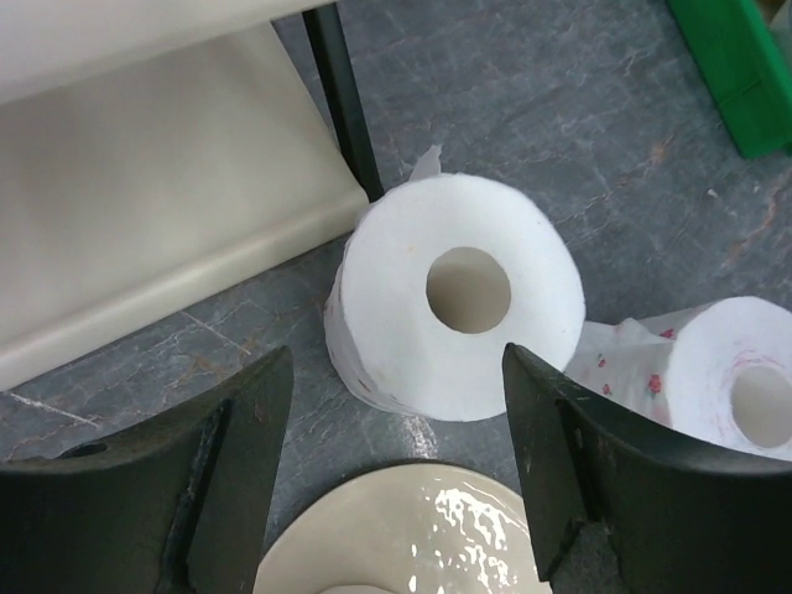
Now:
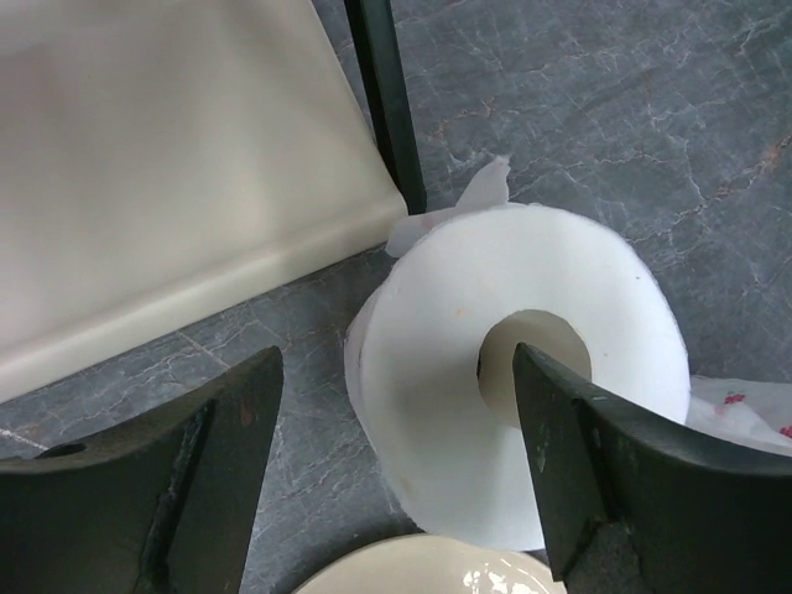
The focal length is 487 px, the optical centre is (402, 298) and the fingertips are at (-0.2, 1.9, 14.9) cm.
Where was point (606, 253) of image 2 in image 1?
[517, 206]
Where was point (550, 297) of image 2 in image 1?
[477, 239]
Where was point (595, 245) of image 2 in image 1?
[509, 201]
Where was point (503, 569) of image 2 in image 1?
[471, 493]
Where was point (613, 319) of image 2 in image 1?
[524, 253]
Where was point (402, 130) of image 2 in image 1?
[361, 138]
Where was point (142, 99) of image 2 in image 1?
[148, 122]
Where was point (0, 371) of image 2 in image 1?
[37, 345]
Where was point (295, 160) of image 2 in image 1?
[275, 165]
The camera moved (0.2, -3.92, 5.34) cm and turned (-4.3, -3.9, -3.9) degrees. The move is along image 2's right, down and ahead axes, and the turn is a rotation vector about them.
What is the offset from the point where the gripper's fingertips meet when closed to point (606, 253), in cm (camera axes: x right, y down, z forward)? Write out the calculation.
Match in image 1: (517, 206)
Lens distortion: small
Corrected for the turn = (517, 206) rotated by (4.3, 3.9, 3.9) degrees = (562, 175)
Disparity in y = 175 - 253 = -78 px
Pixels from centre = 175 - 298 = -123 px
Depth = (focal length * move down - pixels from centre * move ahead) / disparity = (487 * (-3.92) - (-123) * 5.34) / (-78) = (-1909.04 - (-656.82)) / (-78) = -1252.22 / (-78) = 16.1 cm
Right of the camera = (x - centre x) * depth / focal length = (606 - 402) * 16.1 / 487 = 6.7 cm
Down from the camera = (y - centre y) * depth / focal length = (253 - 298) * 16.1 / 487 = -1.5 cm
Offset = (right, down, depth) - fingertips = (6.7, -1.5, 16.1) - (-0.2, 1.9, 14.9) = (6.9, -3.4, 1.2) cm
Would closing now pinch that exact spot? no
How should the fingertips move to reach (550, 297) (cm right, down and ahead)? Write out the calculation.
Match in image 1: (477, 239)
Lens distortion: small
Corrected for the turn = (477, 239) rotated by (4.3, 3.9, 3.9) degrees = (518, 207)
Disparity in y = 207 - 297 = -90 px
Pixels from centre = 207 - 298 = -91 px
Depth = (focal length * move down - pixels from centre * move ahead) / disparity = (487 * (-3.92) - (-91) * 5.34) / (-90) = (-1909.04 - (-485.94)) / (-90) = -1423.1 / (-90) = 15.8 cm
Right of the camera = (x - centre x) * depth / focal length = (550 - 402) * 15.8 / 487 = 4.8 cm
Down from the camera = (y - centre y) * depth / focal length = (297 - 298) * 15.8 / 487 = 0.0 cm
Offset = (right, down, depth) - fingertips = (4.8, 0.0, 15.8) - (-0.2, 1.9, 14.9) = (5.0, -1.9, 0.9) cm
Would closing now pinch that exact spot? no
